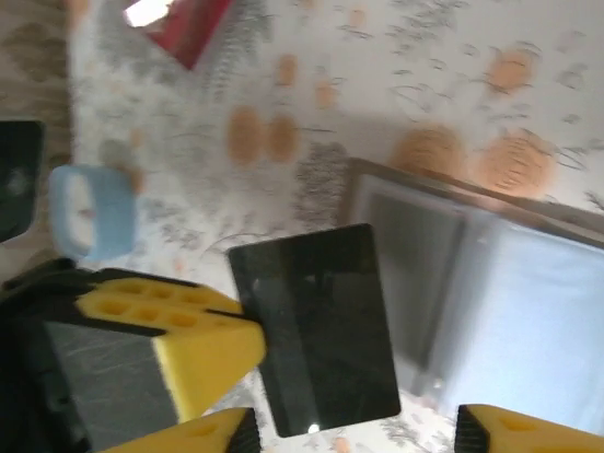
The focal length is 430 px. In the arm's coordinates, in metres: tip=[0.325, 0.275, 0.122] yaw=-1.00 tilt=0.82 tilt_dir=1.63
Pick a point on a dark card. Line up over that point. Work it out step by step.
Dark card: pixel (317, 328)
Where the gripper would land: (537, 335)
Error right in the picture ≈ -0.058 m
Error up in the picture ≈ 0.006 m
Picture right, in the arm's axes = (cos(yaw), sin(yaw)) = (cos(-1.00), sin(-1.00)) = (0.540, -0.841)
Picture up, in the arm's axes = (-sin(yaw), cos(yaw)) = (0.841, 0.540)
Move = error right × picture right + error up × picture up = -0.058 × (0.540, -0.841) + 0.006 × (0.841, 0.540) = (-0.026, 0.052) m
Target = tip + move = (0.325, 0.275) + (-0.026, 0.052) = (0.299, 0.327) m
Distance to move = √((-0.026)² + 0.052²) = 0.058 m
Lined up already (within 0.02 m)? 0.058 ≥ 0.02, so no
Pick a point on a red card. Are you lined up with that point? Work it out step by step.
Red card: pixel (186, 22)
Where the gripper would land: (537, 335)
Error right in the picture ≈ -0.216 m
Error up in the picture ≈ 0.183 m
Picture right, in the arm's axes = (cos(yaw), sin(yaw)) = (cos(-1.00), sin(-1.00)) = (0.540, -0.841)
Picture up, in the arm's axes = (-sin(yaw), cos(yaw)) = (0.841, 0.540)
Move = error right × picture right + error up × picture up = -0.216 × (0.540, -0.841) + 0.183 × (0.841, 0.540) = (0.037, 0.280) m
Target = tip + move = (0.325, 0.275) + (0.037, 0.280) = (0.362, 0.555) m
Distance to move = √(0.037² + 0.280²) = 0.282 m
Lined up (within 0.02 m)? 0.282 ≥ 0.02, so no
